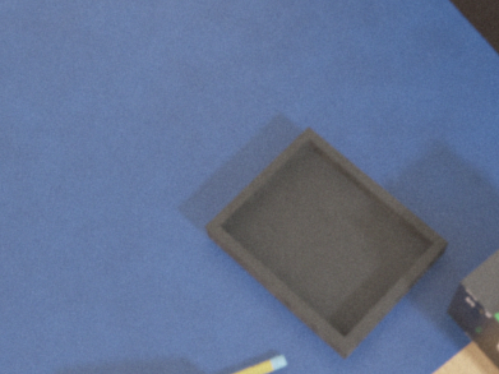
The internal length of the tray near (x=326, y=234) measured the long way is 142mm.
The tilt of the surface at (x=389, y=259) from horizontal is 0°.
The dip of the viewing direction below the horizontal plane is 66°.
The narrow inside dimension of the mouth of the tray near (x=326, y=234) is 110mm.
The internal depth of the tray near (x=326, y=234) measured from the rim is 17mm.
